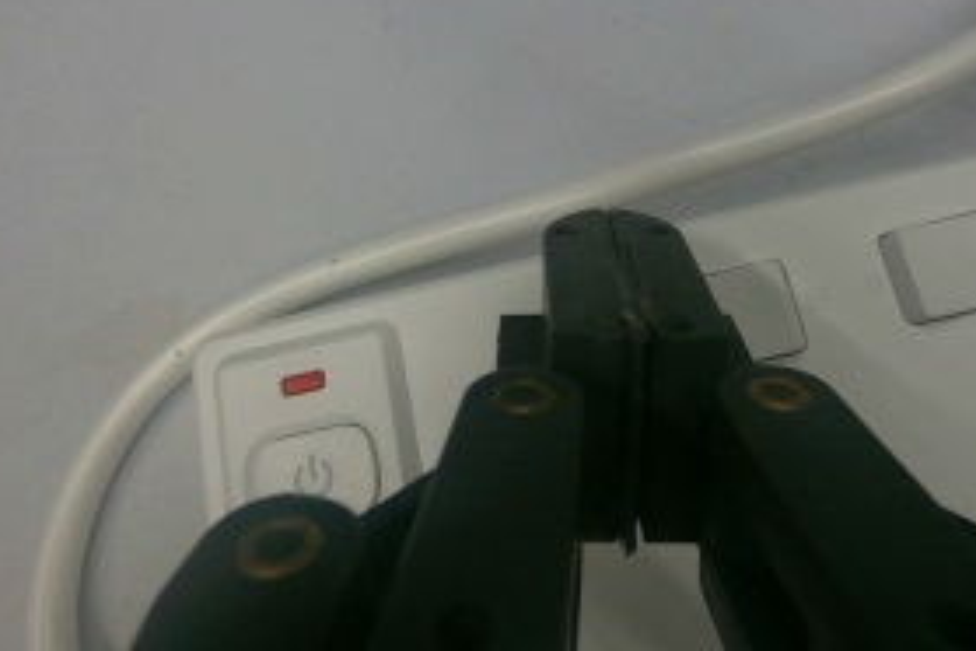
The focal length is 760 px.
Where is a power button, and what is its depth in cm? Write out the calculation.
Location: (316, 463)
Edges: (256, 452), (377, 472)
Apparent size = √((377 - 256)² + (472 - 452)²) = 123 px
Real size ≈ 1.9 cm
Distance from the camera = focal length · real size / apparent size = 760 · 1.9 / 123 = 11.7 cm
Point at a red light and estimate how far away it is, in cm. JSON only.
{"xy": [309, 379], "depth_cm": 11.5}
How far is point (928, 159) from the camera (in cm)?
14.0
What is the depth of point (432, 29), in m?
0.159
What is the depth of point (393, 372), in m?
0.115
